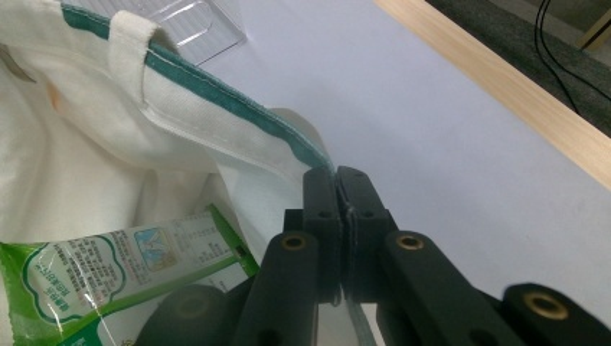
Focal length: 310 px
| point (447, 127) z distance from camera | 29.7 cm |
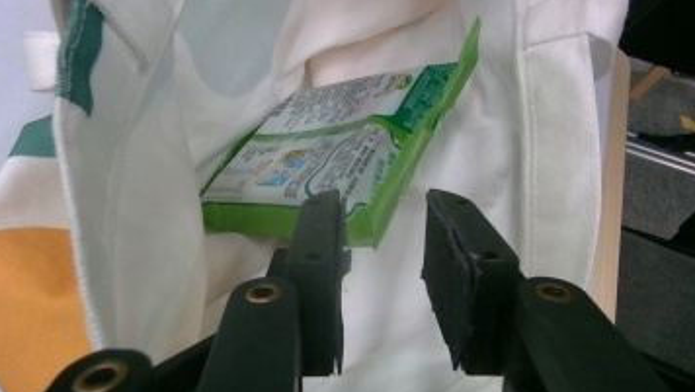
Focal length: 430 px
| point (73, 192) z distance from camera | 9.3 cm |
